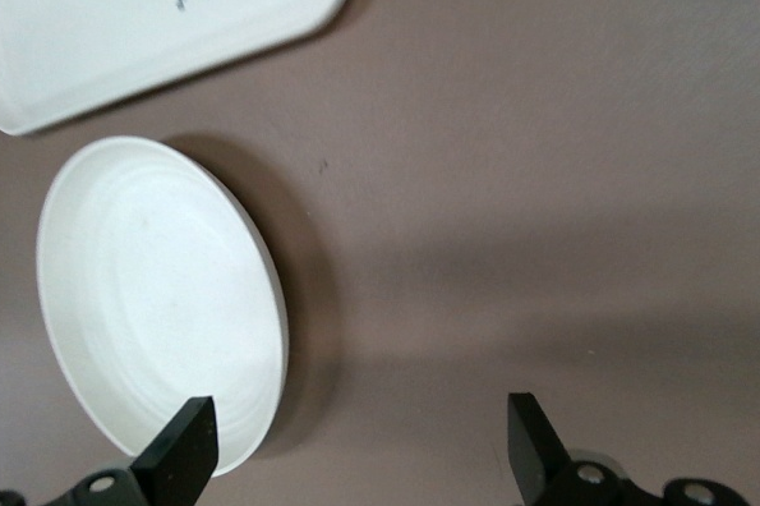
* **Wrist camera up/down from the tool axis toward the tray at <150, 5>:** up
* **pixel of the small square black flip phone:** can't see any small square black flip phone
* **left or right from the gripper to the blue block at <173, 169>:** no blue block visible
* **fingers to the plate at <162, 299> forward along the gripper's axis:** 14cm
